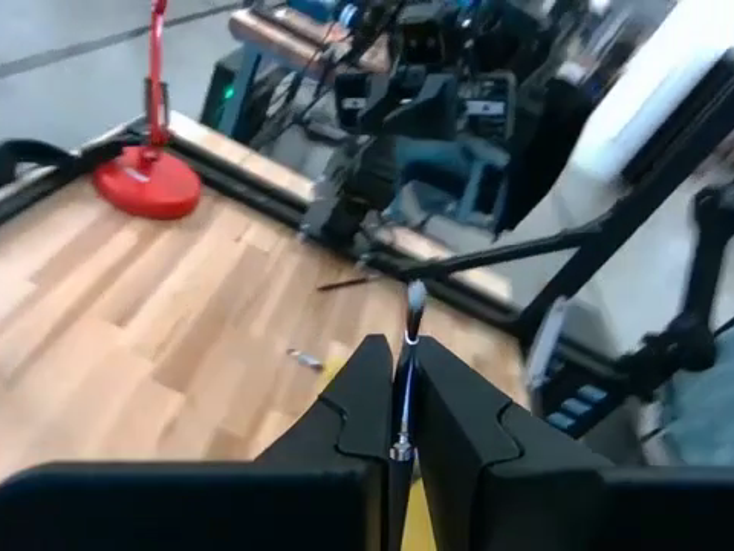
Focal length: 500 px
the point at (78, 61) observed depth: 266.9 centimeters
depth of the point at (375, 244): 84.2 centimeters
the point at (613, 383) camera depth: 88.7 centimeters
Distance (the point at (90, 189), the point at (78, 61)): 258.1 centimeters
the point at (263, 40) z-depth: 165.0 centimeters
